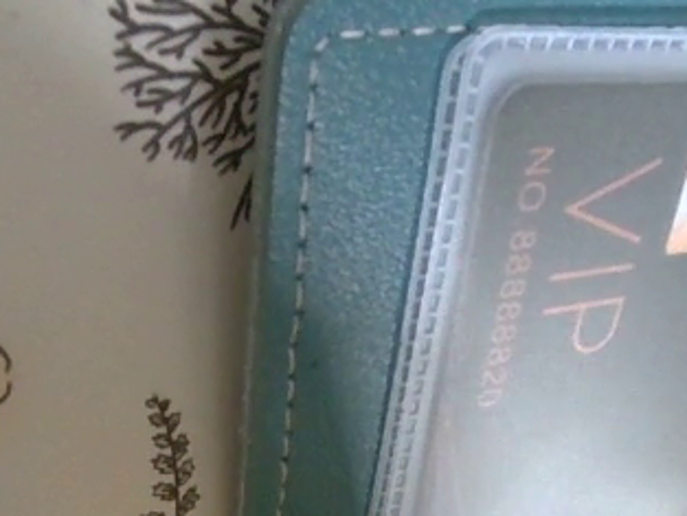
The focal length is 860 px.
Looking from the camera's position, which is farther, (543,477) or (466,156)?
(543,477)

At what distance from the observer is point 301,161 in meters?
0.064

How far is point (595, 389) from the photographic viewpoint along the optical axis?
8.6 cm

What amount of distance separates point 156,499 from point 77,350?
1.7 cm

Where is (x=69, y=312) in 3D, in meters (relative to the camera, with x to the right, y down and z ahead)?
(-0.021, 0.004, 0.064)

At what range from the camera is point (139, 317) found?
6.7 centimetres

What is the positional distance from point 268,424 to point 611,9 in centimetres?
4.5

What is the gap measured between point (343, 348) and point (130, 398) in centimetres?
1.8

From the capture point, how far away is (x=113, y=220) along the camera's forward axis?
0.207 feet

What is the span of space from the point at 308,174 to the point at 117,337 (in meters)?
0.020

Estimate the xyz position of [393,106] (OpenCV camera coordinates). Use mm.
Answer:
(4, -11, 65)

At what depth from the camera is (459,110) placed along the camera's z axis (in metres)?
0.067

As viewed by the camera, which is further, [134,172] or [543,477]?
[543,477]

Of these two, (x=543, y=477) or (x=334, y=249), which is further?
(x=543, y=477)

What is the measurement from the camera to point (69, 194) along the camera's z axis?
6.1cm

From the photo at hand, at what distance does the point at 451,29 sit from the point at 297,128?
14 mm

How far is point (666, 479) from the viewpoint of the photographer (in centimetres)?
9.9

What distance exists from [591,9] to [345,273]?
0.095ft

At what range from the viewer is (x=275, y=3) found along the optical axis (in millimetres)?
64

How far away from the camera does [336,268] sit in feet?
0.224

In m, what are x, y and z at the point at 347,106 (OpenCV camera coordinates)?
(0.000, -0.011, 0.063)
